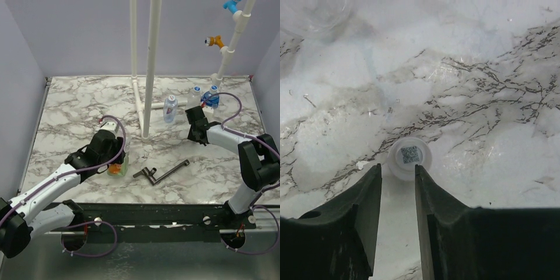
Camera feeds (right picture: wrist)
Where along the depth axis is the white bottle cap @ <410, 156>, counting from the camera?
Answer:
16.6 cm.
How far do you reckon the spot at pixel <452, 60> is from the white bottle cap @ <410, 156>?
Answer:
approx 7.2 cm
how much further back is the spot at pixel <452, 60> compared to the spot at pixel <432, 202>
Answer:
Just about 6.8 cm.
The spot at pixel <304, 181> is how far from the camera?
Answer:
16.6 cm, roughly.
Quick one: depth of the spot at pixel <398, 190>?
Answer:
It's about 17.1 cm away.
